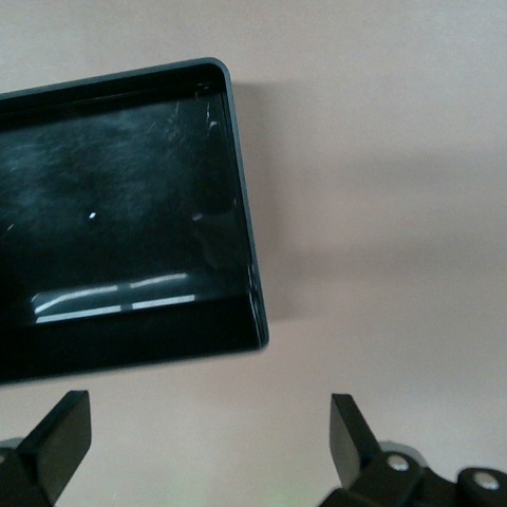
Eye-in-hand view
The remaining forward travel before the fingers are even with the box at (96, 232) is 269 mm.
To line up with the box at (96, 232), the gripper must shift left.
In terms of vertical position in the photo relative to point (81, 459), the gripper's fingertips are further up.
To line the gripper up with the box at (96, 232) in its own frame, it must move 52 mm up.
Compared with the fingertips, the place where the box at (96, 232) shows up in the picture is higher.
